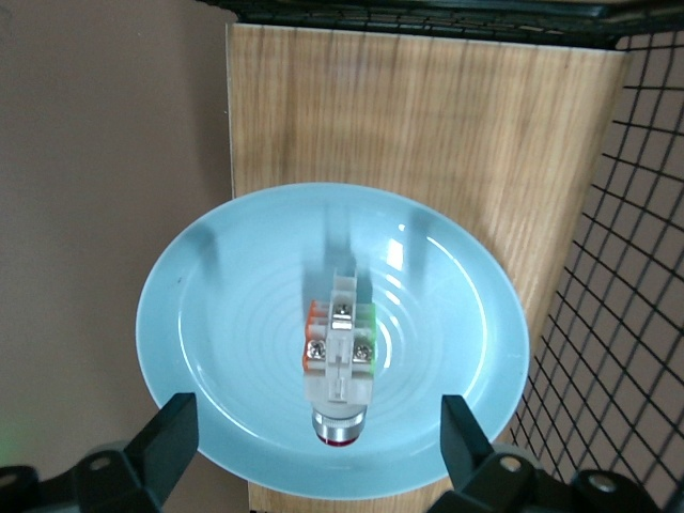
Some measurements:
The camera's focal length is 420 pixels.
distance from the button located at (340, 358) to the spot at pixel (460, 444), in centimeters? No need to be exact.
~6 centimetres

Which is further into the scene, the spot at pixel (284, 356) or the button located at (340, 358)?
The spot at pixel (284, 356) lies farther out.

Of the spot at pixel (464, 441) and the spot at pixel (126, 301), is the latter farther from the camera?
Yes.

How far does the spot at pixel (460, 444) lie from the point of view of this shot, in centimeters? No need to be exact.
Maybe 13 centimetres.

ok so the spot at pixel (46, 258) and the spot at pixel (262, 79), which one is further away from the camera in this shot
the spot at pixel (46, 258)

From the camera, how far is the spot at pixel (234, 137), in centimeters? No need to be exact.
I'd estimate 17 centimetres.

